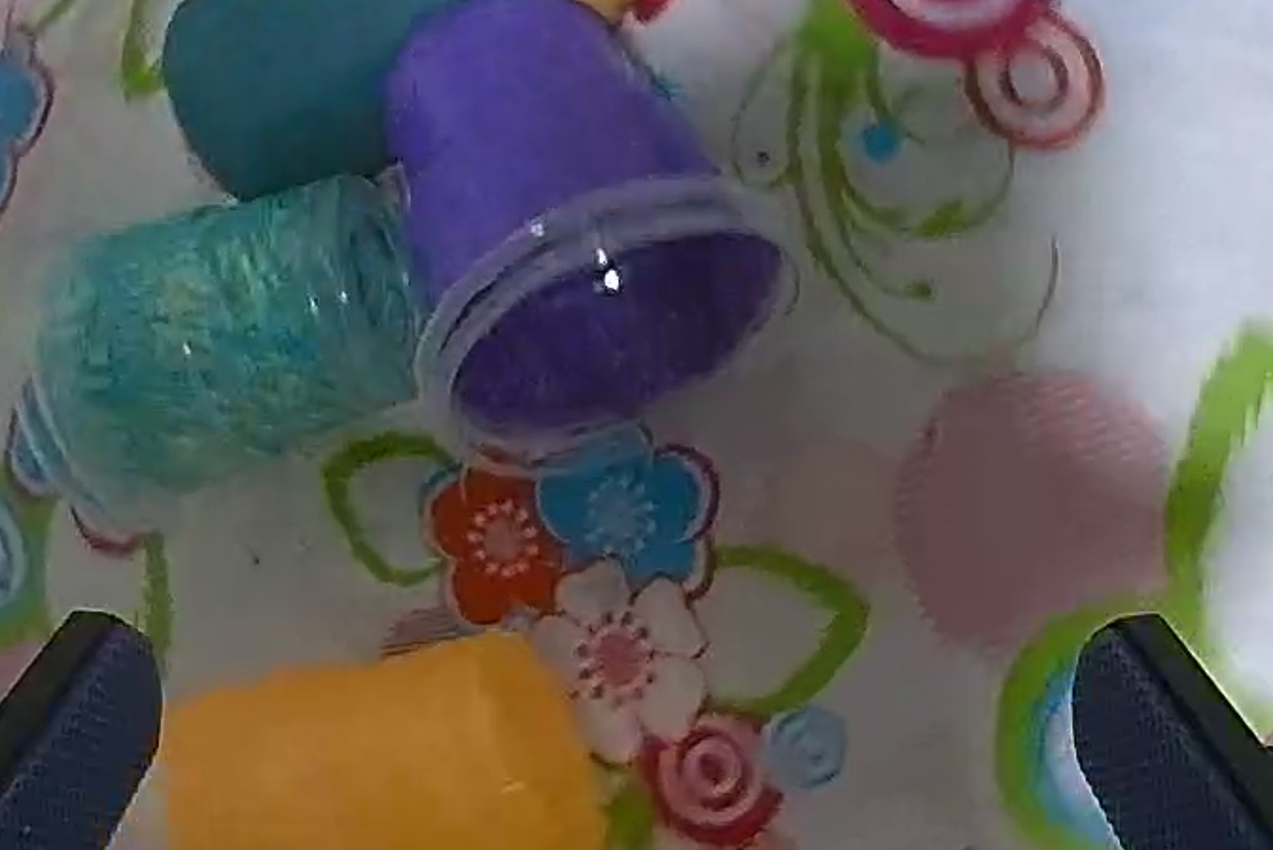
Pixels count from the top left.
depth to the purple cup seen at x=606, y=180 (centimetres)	19.4
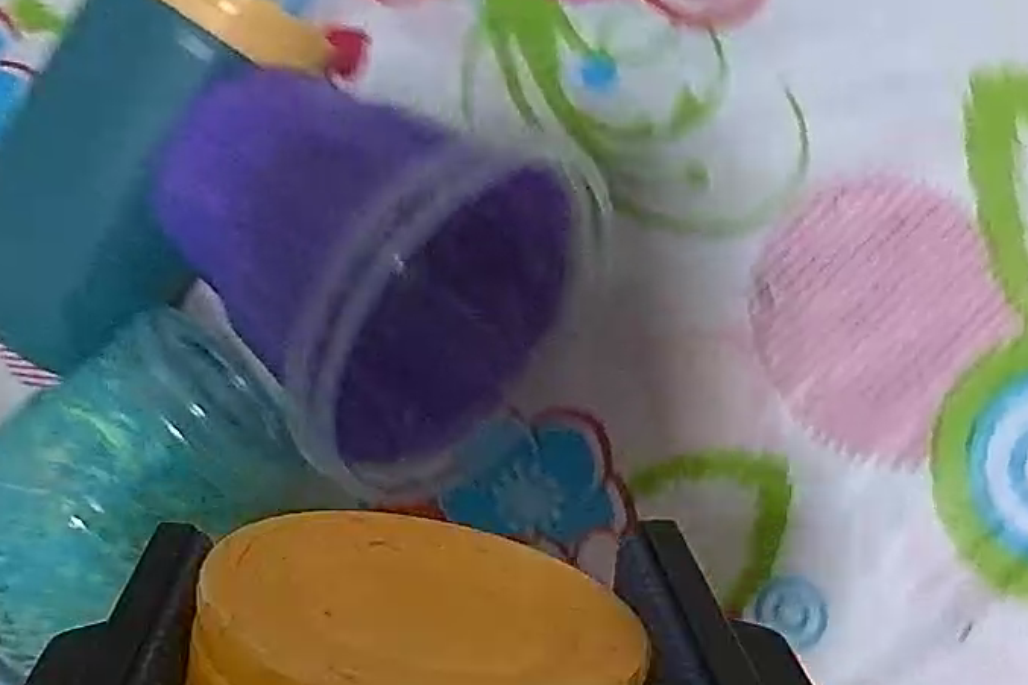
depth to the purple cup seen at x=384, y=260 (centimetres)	14.6
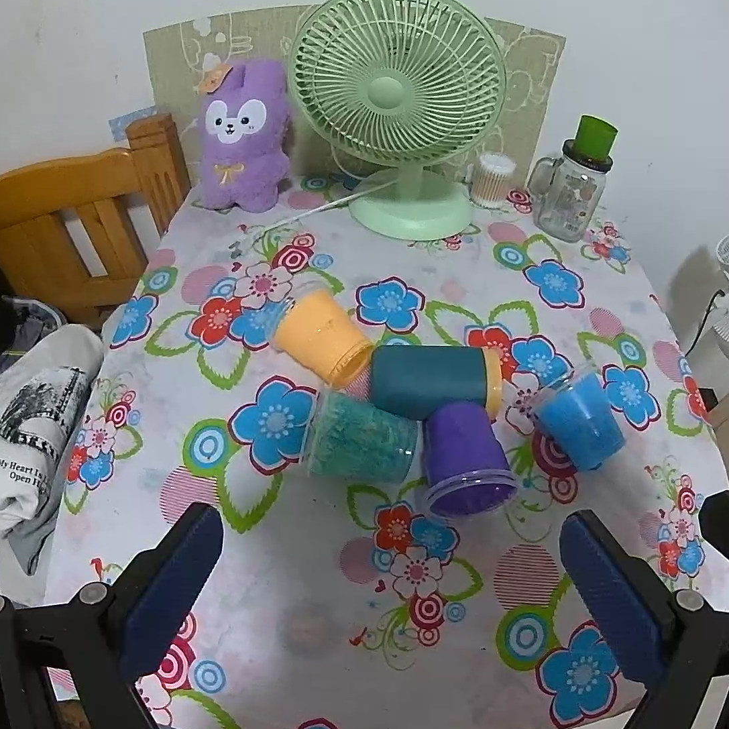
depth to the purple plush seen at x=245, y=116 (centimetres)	42.9
